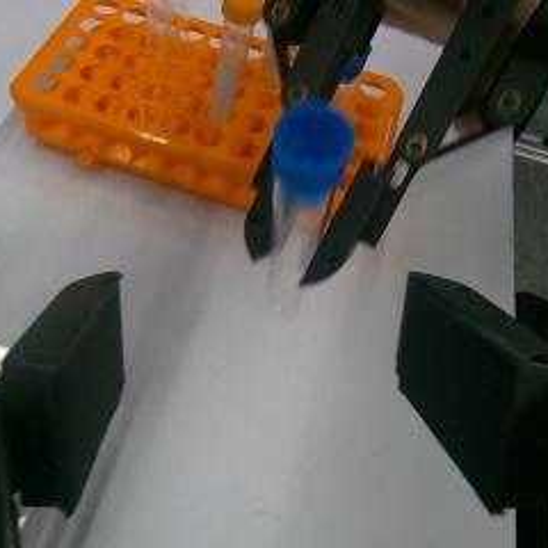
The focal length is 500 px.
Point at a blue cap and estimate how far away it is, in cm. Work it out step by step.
Pixel: (311, 131)
Edges: (312, 101), (312, 202)
Span in the image = 202 - 101 = 101 px
True span ≈ 2.0 cm
Depth = focal length × true span / span in the image = 500 × 2.0 / 101 = 9.9 cm
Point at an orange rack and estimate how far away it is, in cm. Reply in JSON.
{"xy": [110, 97], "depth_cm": 31.8}
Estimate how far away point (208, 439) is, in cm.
26.9
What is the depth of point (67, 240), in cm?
32.0
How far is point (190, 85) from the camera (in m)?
0.329
